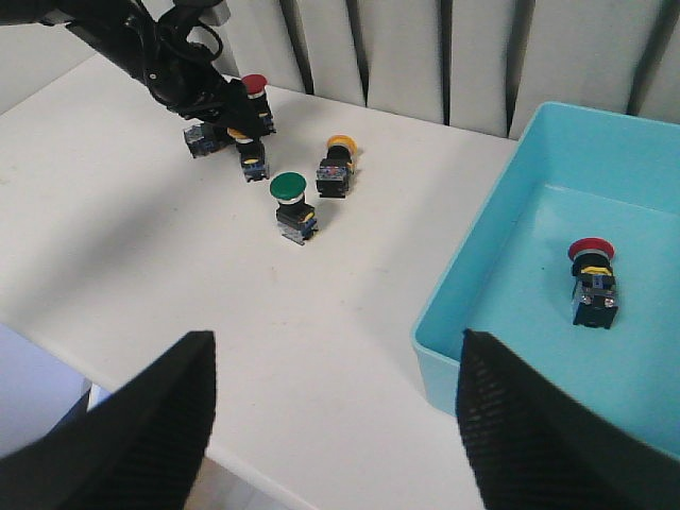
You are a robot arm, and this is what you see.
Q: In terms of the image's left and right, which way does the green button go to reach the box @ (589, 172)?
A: right
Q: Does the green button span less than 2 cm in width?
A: no
